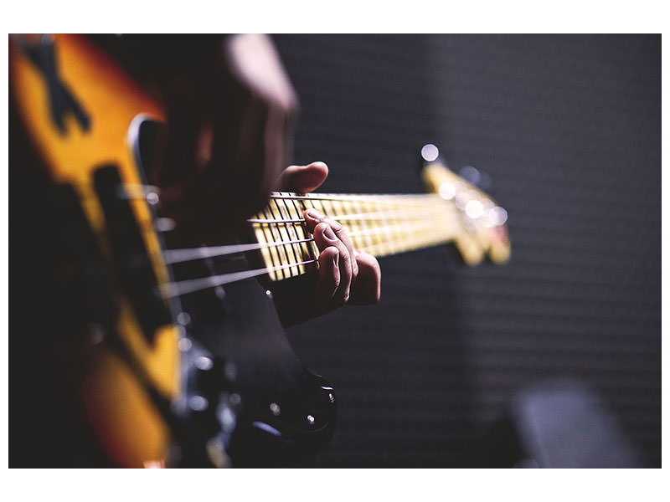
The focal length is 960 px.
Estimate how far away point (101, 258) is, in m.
0.695
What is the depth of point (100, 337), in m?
0.694
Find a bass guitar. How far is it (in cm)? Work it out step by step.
Location: (167, 299)
Endpoints: (12, 199), (334, 393)
Size in the image = sqrt((334 - 12)^2 + (393 - 199)^2) = 376 px
Real size ≈ 28.1 cm
Depth = focal length * real size / size in the image = 960 * 28.1 / 376 = 71.7 cm
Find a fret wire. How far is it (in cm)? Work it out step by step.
Location: (280, 248)
Endpoints: (269, 204), (286, 277)
Size in the image = sqrt((286 - 269)^2 + (277 - 204)^2) = 75 px
Real size ≈ 6.2 cm
Depth = focal length * real size / size in the image = 960 * 6.2 / 75 = 79.4 cm
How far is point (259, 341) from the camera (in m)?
0.778
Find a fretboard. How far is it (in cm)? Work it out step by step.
Location: (359, 223)
Endpoints: (255, 235), (460, 215)
Size in the image = sqrt((460 - 255)^2 + (235 - 215)^2) = 206 px
Real size ≈ 19.6 cm
Depth = focal length * real size / size in the image = 960 * 19.6 / 206 = 91.3 cm
